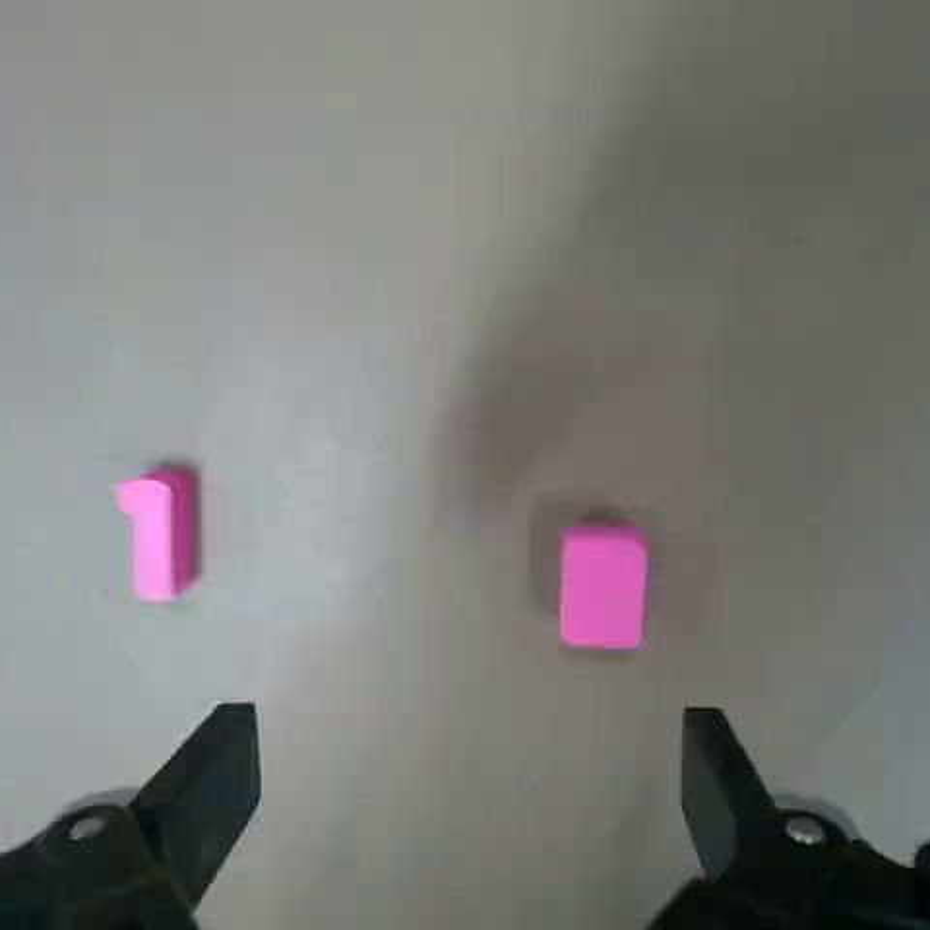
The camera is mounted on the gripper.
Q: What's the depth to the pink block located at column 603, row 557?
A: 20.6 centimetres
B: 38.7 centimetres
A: A
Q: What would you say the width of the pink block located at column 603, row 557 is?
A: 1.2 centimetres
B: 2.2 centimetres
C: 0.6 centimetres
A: B
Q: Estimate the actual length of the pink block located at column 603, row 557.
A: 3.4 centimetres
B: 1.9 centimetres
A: A
